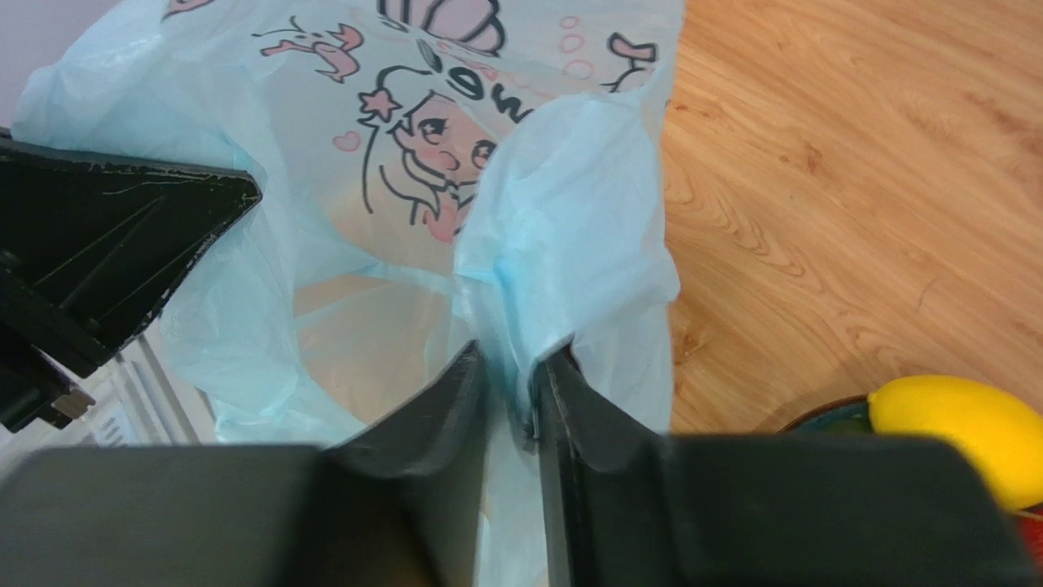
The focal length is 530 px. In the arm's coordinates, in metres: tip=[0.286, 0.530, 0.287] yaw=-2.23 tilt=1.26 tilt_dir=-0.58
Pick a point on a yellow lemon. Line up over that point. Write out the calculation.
Yellow lemon: at (967, 422)
Where the gripper would land: (512, 352)
Offset right in the picture ≈ 0.194 m
Offset up in the picture ≈ -0.005 m
Picture right, in the arm's axes = (cos(yaw), sin(yaw)) = (cos(-2.23), sin(-2.23)) = (-0.612, -0.790)
Picture up, in the arm's axes = (-sin(yaw), cos(yaw)) = (0.790, -0.612)
Move = offset right * picture right + offset up * picture up = 0.194 * (-0.612, -0.790) + (-0.005) * (0.790, -0.612) = (-0.123, -0.150) m
New position = tip + move = (0.286, 0.530) + (-0.123, -0.150) = (0.163, 0.380) m
Distance to move = sqrt((-0.123)^2 + (-0.150)^2) = 0.194 m
Lined up before moving (within 0.02 m)? 0.194 >= 0.02, so no
